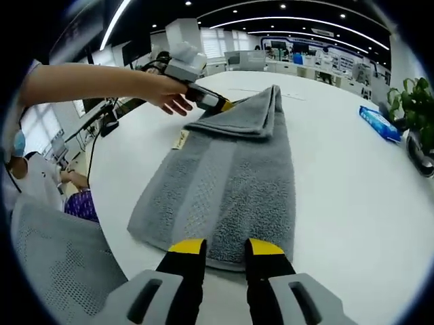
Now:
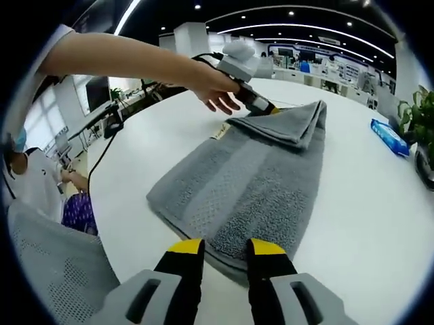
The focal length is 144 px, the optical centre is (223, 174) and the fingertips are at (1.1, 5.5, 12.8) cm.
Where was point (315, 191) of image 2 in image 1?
[293, 175]
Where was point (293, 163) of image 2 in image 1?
[264, 153]
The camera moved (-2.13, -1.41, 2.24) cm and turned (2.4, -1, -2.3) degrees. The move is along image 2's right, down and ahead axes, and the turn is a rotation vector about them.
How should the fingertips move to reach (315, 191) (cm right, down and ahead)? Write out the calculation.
In image 1: (293, 175)
Lens distortion: too large to triangulate
Estimated depth ≈ 13.8 cm
Right of the camera ≈ 10.4 cm
Down from the camera ≈ 1.9 cm
Offset = (right, down, depth) - fingertips = (10.4, 1.9, 13.8) - (1.1, 5.5, 12.8) = (9.3, -3.6, 1.0) cm
Is that point where the fingertips would close? no
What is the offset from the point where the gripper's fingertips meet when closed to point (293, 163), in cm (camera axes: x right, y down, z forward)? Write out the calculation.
In image 1: (264, 153)
Lens distortion: too large to triangulate
Estimated depth ≈ 16.9 cm
Right of the camera ≈ 9.0 cm
Down from the camera ≈ -1.4 cm
Offset = (right, down, depth) - fingertips = (9.0, -1.4, 16.9) - (1.1, 5.5, 12.8) = (7.9, -6.9, 4.1) cm
Is that point where the fingertips would close? no
